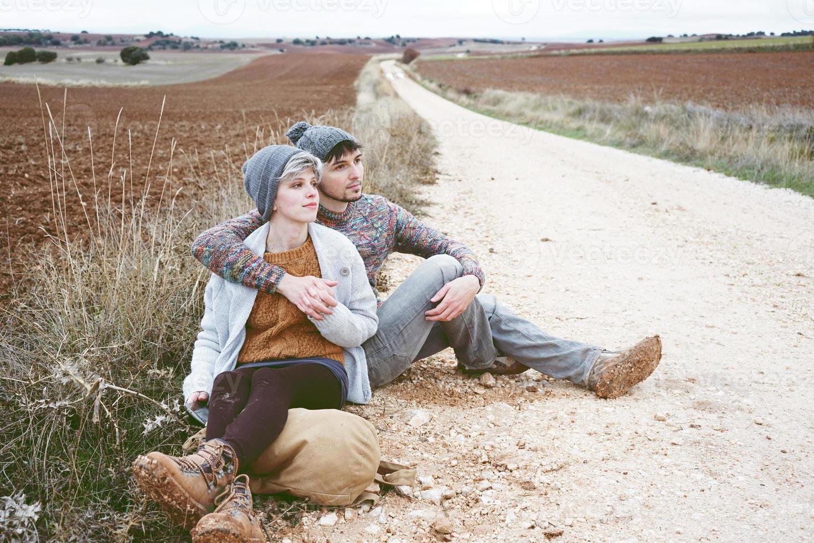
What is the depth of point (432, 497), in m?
2.32
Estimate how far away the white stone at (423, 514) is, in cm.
221.9
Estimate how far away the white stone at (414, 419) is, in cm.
287.3
